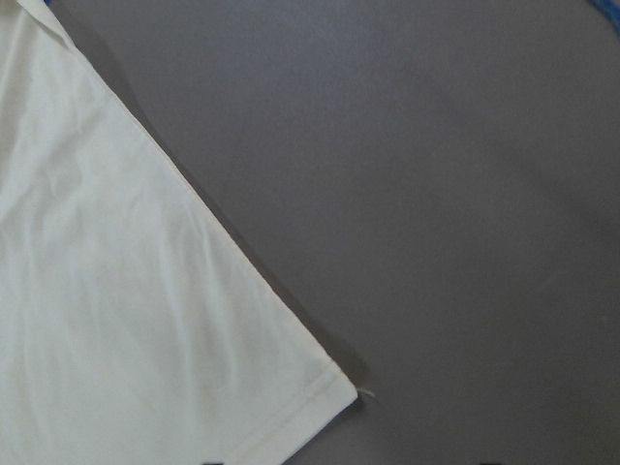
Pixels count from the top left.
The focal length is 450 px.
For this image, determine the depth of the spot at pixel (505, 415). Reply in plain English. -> I'd estimate 184 mm.
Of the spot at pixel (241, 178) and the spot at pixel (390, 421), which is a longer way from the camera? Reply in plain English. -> The spot at pixel (241, 178) is the farther one.
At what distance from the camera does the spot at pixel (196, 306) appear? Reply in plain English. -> The spot at pixel (196, 306) sits about 227 mm away.
